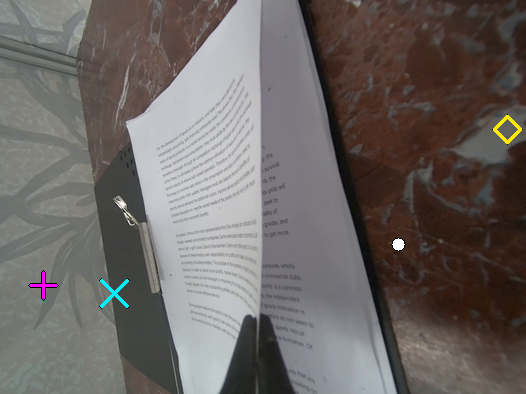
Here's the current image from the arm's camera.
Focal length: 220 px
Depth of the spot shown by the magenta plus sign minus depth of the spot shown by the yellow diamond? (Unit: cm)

approximately 34.1 cm

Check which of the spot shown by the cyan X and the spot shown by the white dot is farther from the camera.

the spot shown by the cyan X

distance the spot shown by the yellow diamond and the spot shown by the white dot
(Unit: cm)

approximately 5.3 cm

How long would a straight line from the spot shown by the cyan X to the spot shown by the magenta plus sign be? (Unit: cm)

approximately 16.1 cm

